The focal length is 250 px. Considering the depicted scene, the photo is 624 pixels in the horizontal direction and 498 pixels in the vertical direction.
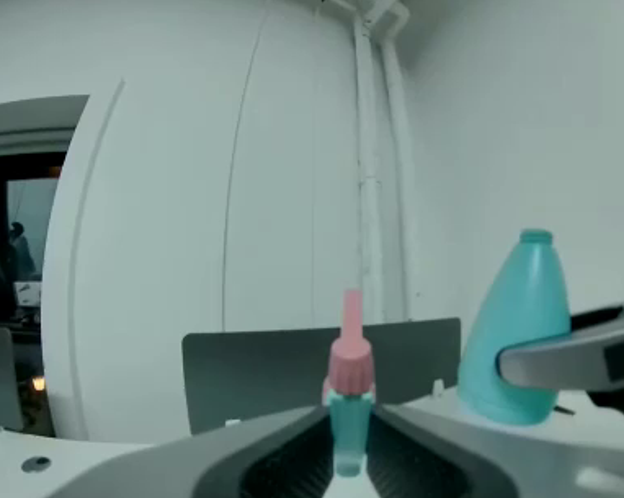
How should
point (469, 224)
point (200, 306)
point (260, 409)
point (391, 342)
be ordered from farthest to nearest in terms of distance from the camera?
point (469, 224), point (200, 306), point (391, 342), point (260, 409)

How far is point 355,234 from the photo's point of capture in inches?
39.61

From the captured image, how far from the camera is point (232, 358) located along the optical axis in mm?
497

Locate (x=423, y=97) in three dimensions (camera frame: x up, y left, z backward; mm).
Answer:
(876, -603, -1220)

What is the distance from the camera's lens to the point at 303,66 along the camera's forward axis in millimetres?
1125

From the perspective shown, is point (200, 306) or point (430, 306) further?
point (430, 306)

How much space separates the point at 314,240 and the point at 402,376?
0.563 m

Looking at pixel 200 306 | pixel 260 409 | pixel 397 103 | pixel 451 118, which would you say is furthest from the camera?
pixel 397 103

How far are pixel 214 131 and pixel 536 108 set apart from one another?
1.229m

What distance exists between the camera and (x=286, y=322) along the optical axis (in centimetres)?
82.5

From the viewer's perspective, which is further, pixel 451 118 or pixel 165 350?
pixel 451 118

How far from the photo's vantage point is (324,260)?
0.929 meters

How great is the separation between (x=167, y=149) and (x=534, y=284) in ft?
3.365

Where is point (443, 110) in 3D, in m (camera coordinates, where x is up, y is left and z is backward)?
(0.728, -0.644, -1.091)

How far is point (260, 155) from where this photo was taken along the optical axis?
0.933 meters

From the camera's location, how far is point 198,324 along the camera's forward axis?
72.6 centimetres

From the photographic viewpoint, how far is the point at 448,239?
0.951 m

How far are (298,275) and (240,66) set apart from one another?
3.178 ft

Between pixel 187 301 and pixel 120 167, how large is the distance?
0.518 metres

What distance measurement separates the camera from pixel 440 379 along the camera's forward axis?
651 mm

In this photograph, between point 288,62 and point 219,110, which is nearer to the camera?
point 219,110

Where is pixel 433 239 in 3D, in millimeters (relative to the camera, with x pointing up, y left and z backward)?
(53, -535, -1016)

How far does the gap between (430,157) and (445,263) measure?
542mm
